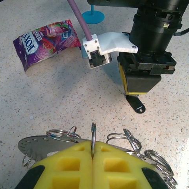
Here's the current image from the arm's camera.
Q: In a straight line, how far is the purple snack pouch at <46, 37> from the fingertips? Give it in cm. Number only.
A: 32.8
